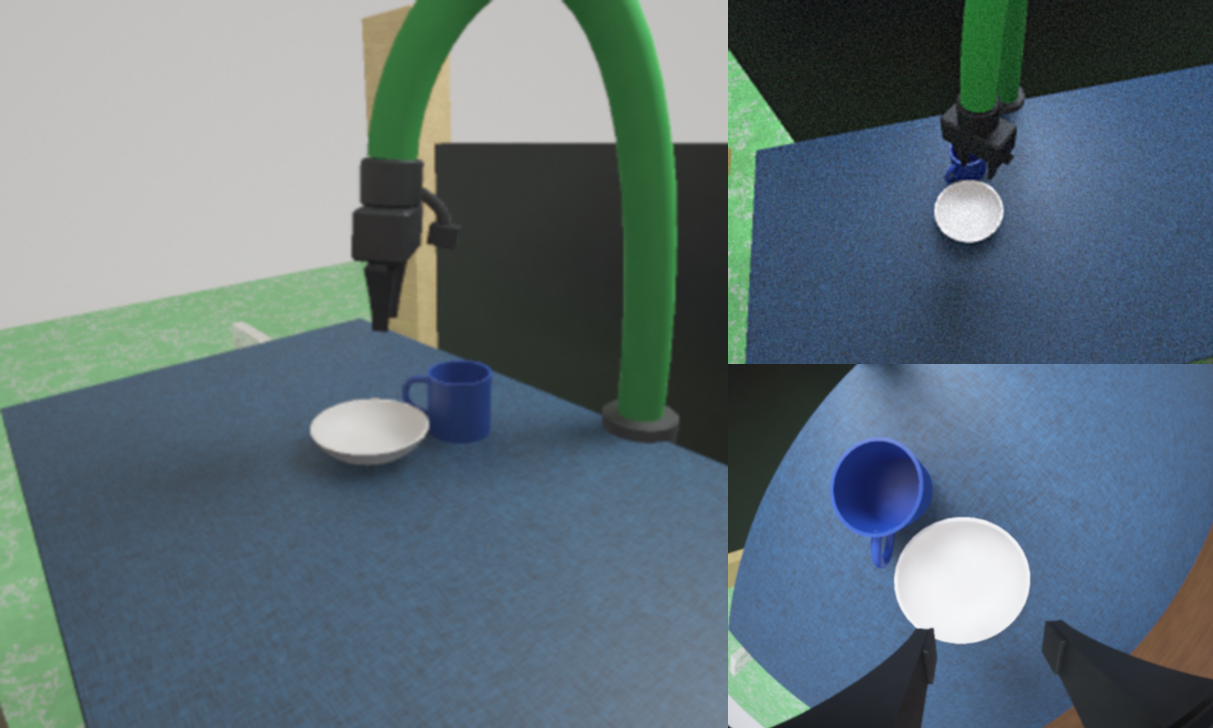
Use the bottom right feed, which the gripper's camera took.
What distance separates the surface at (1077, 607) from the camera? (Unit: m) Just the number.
0.290
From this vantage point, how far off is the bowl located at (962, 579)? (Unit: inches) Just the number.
10.3
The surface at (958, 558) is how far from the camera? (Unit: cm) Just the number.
25.7
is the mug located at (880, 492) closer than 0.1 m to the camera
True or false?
False.
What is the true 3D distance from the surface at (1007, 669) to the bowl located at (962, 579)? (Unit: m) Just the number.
0.171
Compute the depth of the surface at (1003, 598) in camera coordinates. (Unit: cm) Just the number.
26.1
